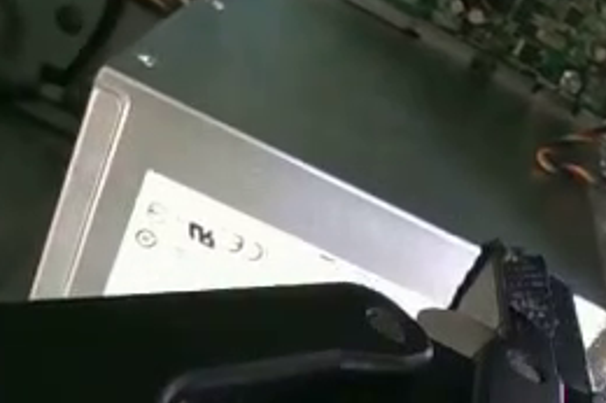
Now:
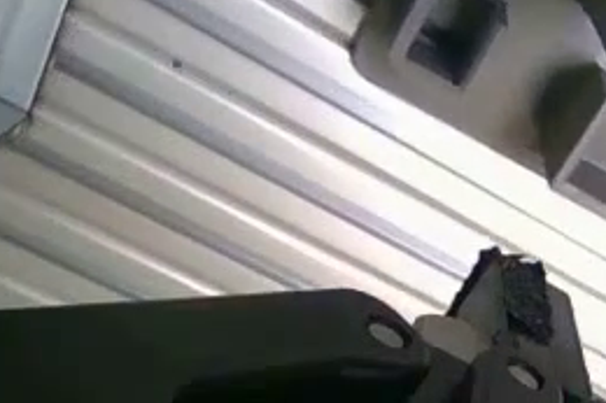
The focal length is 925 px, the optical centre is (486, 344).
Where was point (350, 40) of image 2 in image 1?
out of view
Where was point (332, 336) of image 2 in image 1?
on the gripper
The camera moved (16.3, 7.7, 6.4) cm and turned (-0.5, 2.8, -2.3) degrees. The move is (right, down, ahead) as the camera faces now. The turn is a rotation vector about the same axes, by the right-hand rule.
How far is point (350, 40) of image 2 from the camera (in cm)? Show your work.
Match in image 1: out of view, so can't triangulate
Depth ≈ 33.3 cm
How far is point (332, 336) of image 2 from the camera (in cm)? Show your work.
Match in image 1: it moves with the camera, so can't triangulate
Depth ≈ 10.2 cm
